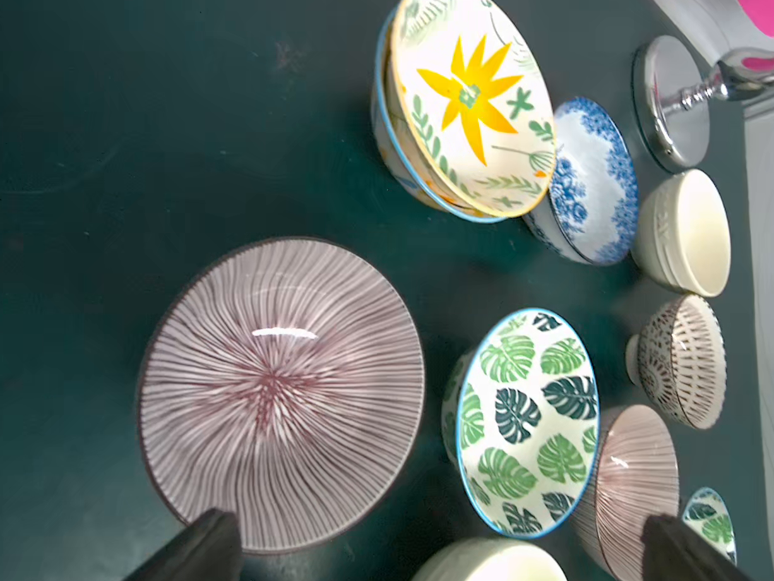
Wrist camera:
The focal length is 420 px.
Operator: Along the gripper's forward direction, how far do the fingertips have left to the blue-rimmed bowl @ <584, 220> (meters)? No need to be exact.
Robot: The blue-rimmed bowl @ <584, 220> is 0.27 m ahead.
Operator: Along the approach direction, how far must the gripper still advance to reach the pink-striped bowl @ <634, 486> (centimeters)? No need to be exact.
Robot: Around 18 cm forward.
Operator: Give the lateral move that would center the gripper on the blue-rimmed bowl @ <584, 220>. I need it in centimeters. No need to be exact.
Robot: Best guess: 11 cm right.
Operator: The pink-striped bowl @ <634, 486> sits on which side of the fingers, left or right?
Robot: Right, that's it.
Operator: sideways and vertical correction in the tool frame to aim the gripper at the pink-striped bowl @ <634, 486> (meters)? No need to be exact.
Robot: The gripper should go 0.16 m right and 0.19 m down.
